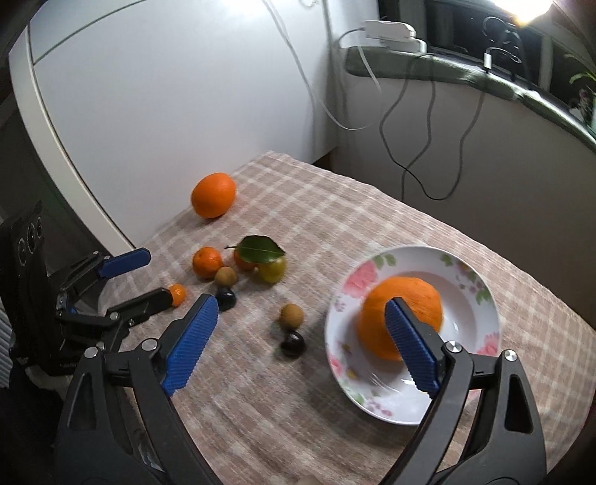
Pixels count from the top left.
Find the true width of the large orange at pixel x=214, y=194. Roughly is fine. Approximately 8cm.
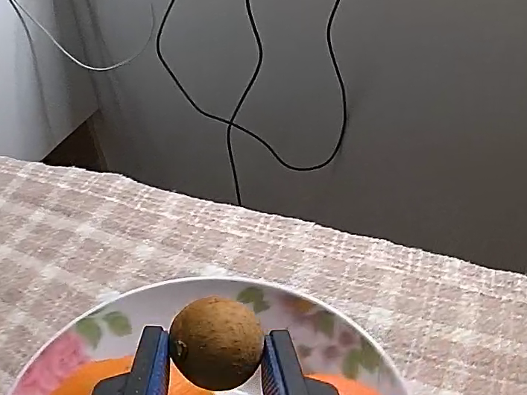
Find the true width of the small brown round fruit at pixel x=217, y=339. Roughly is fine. Approximately 2cm.
